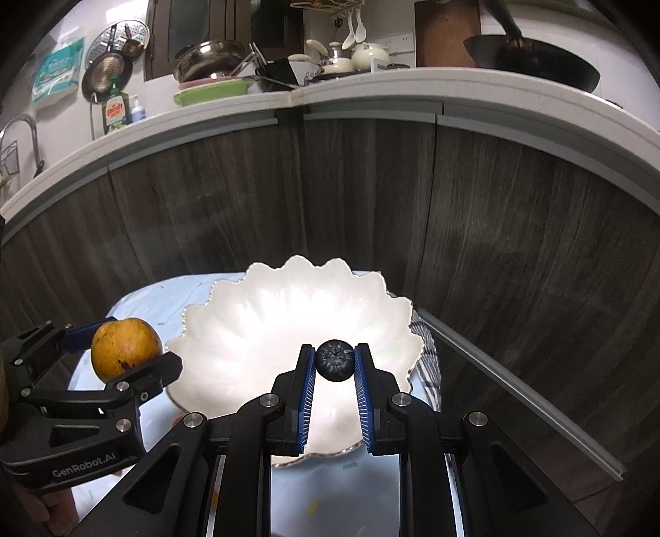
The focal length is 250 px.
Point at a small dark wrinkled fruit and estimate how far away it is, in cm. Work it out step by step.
Pixel: (335, 359)
Opposite edges: (334, 339), (334, 382)
Size in pixels = 382 - 339 = 43 px
Real size ≈ 2.1 cm
Depth = focal length * real size / size in pixels = 250 * 2.1 / 43 = 12.2 cm
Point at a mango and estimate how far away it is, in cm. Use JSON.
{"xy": [123, 347], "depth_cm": 10.1}
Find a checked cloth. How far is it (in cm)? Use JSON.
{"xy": [429, 359], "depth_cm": 29.9}
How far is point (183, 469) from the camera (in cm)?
4.2
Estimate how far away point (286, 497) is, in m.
0.174
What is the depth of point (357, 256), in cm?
54.1
